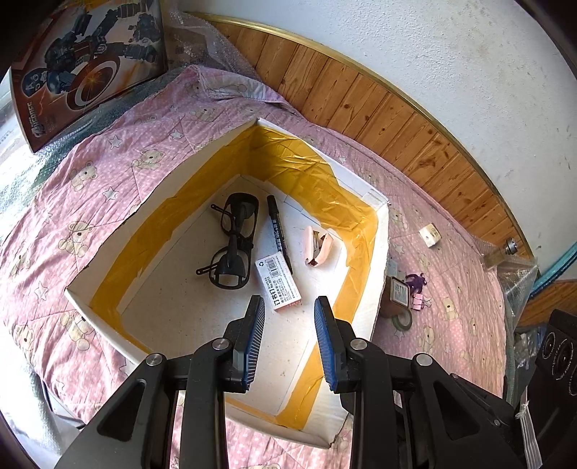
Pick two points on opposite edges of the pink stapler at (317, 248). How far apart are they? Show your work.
True size ≈ 4.0 cm
Endpoints: (303, 243), (328, 252)
Size in pixels = sqrt((328 - 303)^2 + (252 - 243)^2) = 27 px
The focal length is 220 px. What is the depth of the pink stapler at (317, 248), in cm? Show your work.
Distance from the camera = focal length * true size / size in pixels = 220 * 4.0 / 27 = 32.6 cm
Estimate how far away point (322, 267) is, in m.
0.337
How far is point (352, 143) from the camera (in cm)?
59.2
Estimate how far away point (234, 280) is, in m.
0.268
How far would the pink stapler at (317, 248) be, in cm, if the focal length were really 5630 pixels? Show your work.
Distance from the camera = focal length * true size / size in pixels = 5630 * 4.0 / 27 = 834.1 cm
